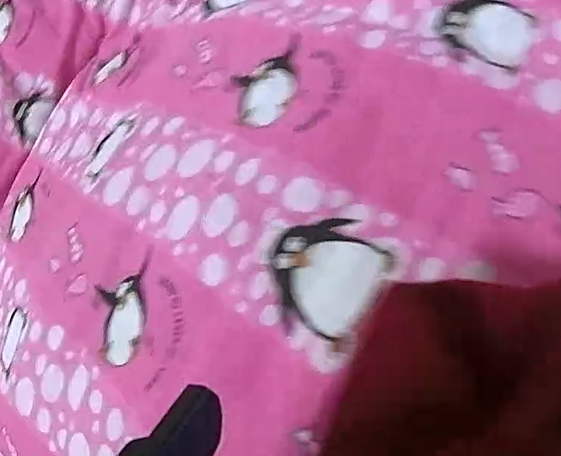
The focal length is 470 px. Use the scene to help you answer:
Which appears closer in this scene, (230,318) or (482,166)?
(482,166)

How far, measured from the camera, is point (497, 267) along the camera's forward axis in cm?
15.3

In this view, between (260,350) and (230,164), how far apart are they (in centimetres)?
9.3

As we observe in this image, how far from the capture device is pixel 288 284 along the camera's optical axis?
18.5 centimetres

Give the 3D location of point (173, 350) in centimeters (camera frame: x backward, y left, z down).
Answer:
(-20.2, 5.0, 5.3)

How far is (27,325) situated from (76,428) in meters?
0.081

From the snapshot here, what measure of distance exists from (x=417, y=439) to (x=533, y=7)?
0.199 m

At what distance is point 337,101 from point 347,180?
1.72 inches

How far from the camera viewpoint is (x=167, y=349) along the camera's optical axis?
0.204 m

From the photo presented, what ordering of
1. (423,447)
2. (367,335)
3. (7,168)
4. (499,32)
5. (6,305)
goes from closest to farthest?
(423,447) < (367,335) < (499,32) < (6,305) < (7,168)

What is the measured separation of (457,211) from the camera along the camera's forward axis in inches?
6.62

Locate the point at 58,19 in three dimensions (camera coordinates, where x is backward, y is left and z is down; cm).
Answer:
(-36.1, 21.1, -18.7)

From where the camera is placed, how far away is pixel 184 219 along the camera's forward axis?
0.227m

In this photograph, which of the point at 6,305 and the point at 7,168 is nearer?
the point at 6,305

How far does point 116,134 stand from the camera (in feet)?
0.944

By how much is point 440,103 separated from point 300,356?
0.397 ft

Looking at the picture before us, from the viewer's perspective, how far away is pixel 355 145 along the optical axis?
19.8cm

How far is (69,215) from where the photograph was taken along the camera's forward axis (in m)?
0.284

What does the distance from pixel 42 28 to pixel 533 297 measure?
1.415 feet

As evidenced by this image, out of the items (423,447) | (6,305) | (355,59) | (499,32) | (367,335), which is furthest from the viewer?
(6,305)

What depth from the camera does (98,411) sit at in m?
0.214

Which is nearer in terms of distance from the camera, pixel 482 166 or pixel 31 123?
pixel 482 166

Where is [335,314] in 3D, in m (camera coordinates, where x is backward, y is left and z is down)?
(-0.171, -0.020, 0.032)
